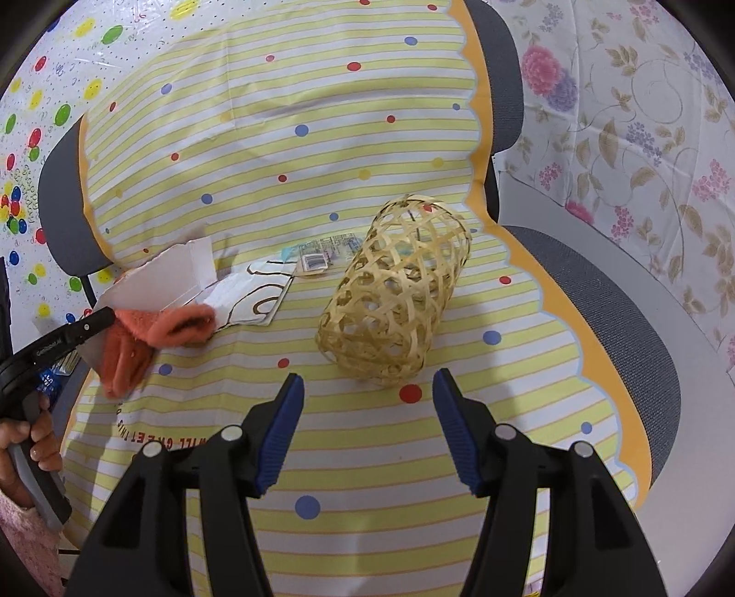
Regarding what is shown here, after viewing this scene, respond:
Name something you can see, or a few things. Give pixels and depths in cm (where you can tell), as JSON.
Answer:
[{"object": "clear plastic wrapper", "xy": [321, 254]}, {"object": "orange sock", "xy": [156, 331], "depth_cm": 18.9}, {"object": "cloth", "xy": [321, 137], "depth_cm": 27.1}, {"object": "woven bamboo basket", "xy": [398, 293], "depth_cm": 16.0}, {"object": "white paper scrap", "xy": [254, 299], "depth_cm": 27.4}, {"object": "grey chair", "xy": [611, 312]}]

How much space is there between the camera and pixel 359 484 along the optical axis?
0.141 meters

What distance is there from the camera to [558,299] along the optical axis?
0.211 m

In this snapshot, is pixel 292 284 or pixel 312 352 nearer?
pixel 312 352

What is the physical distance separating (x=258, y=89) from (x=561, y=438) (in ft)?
1.364

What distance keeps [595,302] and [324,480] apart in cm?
26.3

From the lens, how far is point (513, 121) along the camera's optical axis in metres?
0.263

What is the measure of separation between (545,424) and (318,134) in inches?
13.40

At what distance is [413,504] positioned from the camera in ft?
0.419

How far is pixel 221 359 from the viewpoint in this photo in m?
0.217

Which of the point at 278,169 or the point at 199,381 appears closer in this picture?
the point at 199,381

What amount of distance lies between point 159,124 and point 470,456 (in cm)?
40.7

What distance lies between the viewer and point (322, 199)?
32.4 centimetres

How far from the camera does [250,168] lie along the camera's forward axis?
0.903 feet

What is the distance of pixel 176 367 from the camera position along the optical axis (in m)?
0.219

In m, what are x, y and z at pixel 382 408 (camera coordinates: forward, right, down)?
(0.177, 0.010, 0.064)

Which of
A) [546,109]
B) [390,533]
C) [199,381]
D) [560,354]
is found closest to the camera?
[390,533]

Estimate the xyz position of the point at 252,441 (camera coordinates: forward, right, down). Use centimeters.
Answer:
(7.4, -3.4, 4.0)
